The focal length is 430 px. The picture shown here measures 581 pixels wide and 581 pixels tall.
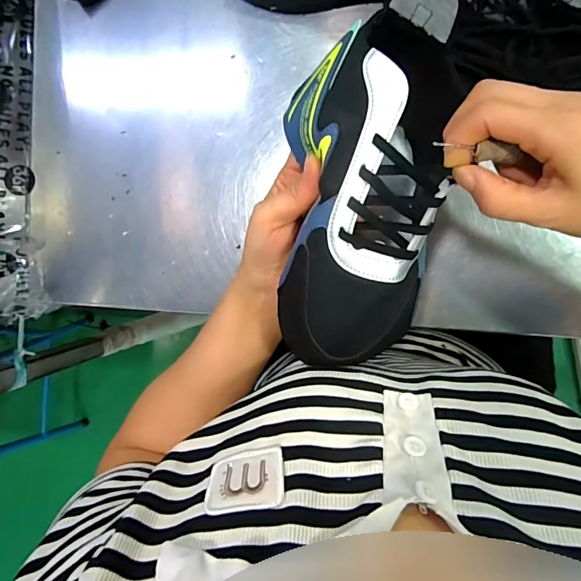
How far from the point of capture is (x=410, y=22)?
26.7 centimetres

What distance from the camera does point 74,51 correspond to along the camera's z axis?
47.8cm

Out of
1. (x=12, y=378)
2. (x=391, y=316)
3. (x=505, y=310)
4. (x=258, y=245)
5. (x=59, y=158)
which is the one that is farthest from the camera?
(x=12, y=378)

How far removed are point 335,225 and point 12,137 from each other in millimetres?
439

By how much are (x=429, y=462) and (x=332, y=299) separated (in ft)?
0.34

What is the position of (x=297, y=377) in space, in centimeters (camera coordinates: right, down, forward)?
(0.5, 5.5, 27.9)

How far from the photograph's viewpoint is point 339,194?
0.25 meters

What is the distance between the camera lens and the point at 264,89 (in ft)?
1.40

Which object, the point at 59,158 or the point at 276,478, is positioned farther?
the point at 59,158

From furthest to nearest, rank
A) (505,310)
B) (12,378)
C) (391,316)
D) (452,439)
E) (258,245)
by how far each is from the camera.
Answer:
1. (12,378)
2. (505,310)
3. (258,245)
4. (391,316)
5. (452,439)

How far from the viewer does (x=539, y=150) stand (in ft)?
0.68

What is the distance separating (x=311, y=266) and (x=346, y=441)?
0.338 feet

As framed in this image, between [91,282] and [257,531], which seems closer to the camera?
[257,531]

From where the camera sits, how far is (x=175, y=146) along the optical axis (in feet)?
1.48

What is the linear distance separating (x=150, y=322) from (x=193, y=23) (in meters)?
0.60

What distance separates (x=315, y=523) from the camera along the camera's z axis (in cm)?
20.7

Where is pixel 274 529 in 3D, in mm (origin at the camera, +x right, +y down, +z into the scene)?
(-7, 111, 207)

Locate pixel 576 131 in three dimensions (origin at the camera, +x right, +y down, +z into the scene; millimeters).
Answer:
(138, -77, 195)

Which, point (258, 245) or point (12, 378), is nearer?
point (258, 245)

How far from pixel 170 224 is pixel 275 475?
316 mm

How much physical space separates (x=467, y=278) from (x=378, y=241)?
0.19m

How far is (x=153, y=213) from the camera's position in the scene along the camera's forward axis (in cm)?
46.7

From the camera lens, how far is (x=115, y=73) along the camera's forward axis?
46.4 centimetres
